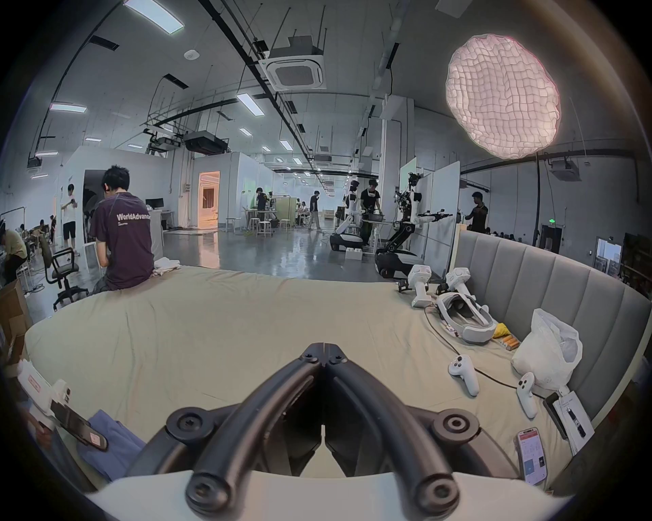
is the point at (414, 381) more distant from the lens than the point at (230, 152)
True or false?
False
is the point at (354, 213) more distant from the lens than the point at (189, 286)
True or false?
True
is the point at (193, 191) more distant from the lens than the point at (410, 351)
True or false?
True
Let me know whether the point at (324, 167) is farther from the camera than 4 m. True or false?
True
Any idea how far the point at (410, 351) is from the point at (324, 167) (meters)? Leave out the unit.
7.31
